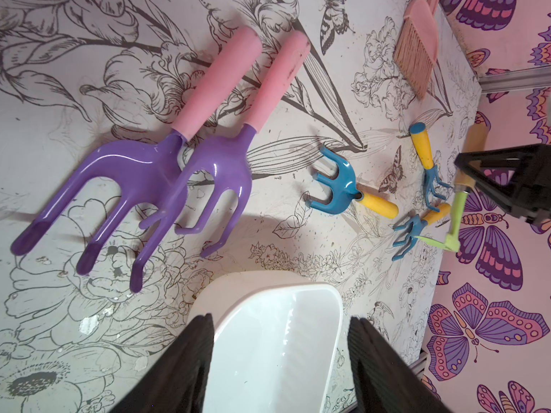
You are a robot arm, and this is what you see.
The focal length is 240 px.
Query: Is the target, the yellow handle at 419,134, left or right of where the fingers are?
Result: Right
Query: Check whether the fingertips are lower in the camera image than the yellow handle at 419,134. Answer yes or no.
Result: Yes
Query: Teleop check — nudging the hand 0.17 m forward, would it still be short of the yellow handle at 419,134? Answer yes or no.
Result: Yes
